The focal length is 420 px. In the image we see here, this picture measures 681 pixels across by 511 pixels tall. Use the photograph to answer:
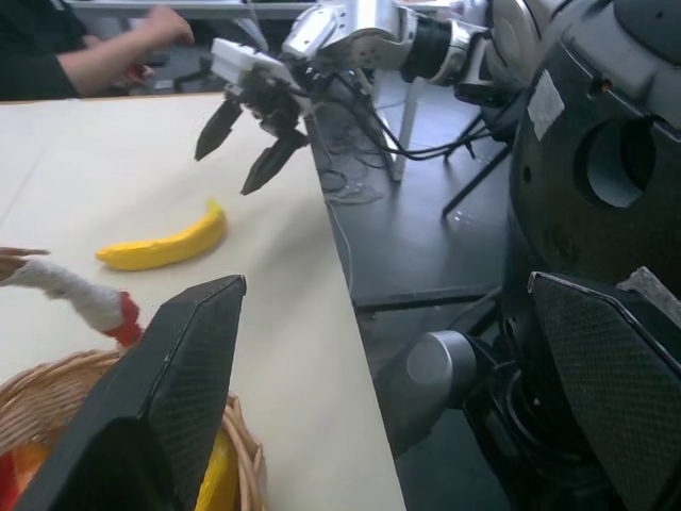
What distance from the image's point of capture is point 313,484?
0.928 feet

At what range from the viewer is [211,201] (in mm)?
467

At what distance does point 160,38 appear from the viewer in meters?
0.85

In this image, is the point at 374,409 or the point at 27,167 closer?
the point at 374,409

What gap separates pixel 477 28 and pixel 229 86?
0.806 feet

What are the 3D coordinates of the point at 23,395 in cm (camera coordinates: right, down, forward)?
(-18.3, 8.0, 23.8)

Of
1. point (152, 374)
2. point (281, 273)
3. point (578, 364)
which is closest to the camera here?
point (152, 374)

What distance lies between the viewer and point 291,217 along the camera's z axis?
482 mm

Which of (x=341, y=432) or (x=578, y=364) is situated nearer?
(x=578, y=364)

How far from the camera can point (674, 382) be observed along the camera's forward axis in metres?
0.06

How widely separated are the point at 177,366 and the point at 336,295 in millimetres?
343

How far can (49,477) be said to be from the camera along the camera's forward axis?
0.05 metres

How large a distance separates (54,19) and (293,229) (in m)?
0.97

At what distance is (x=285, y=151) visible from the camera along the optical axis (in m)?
0.41

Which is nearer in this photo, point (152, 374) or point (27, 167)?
point (152, 374)

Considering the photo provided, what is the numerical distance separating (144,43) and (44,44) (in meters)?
0.31

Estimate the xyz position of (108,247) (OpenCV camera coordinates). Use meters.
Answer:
(-0.228, -0.009, 0.407)

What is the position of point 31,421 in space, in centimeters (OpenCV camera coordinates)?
(-18.2, 9.7, 24.3)

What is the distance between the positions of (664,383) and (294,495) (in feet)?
0.89

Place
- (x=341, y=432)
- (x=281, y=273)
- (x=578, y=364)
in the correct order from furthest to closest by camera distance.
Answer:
(x=281, y=273), (x=341, y=432), (x=578, y=364)

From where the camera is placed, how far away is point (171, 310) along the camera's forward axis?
7.5cm

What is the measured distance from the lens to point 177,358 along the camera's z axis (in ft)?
0.21

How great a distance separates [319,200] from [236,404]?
30.7cm
